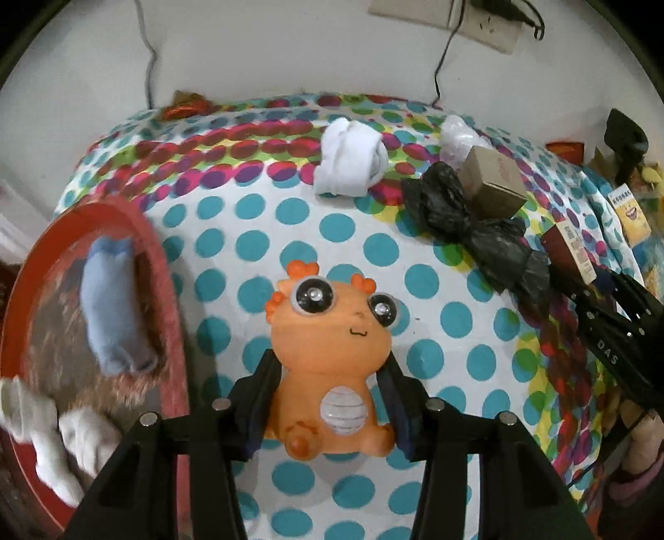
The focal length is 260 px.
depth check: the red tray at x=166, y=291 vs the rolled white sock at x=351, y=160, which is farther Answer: Farther: the rolled white sock
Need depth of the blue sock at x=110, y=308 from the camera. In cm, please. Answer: Close to 10.6 centimeters.
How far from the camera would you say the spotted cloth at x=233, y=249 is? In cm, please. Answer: Estimated at 16.6 centimeters.
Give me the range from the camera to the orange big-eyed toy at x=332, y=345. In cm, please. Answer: The orange big-eyed toy at x=332, y=345 sits about 8.4 centimeters away.
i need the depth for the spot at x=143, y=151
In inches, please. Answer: It's roughly 8.2 inches from the lens.
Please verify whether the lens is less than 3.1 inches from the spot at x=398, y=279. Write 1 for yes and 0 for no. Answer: 0
